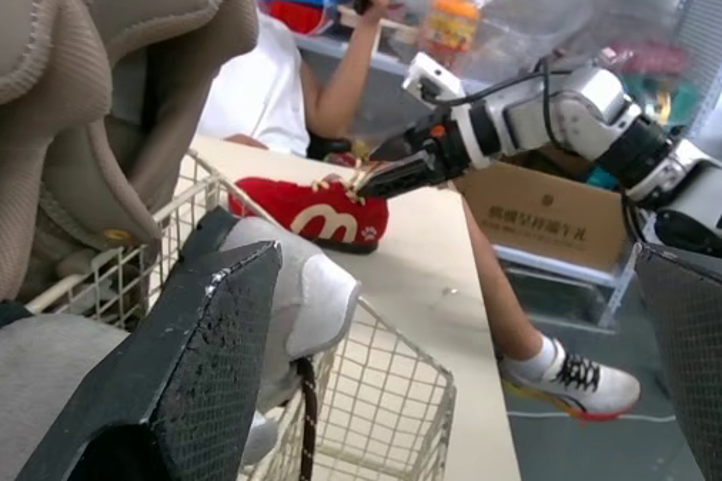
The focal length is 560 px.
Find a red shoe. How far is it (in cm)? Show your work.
Pixel: (323, 211)
Endpoints: (250, 177), (382, 235)
Size in pixels = sqrt((382 - 250)^2 + (235 - 177)^2) = 144 px
True size ≈ 14.7 cm
Depth = focal length * true size / size in pixels = 560 * 14.7 / 144 = 57.2 cm
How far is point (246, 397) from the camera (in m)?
0.087
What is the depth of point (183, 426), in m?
0.064
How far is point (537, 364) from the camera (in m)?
1.018
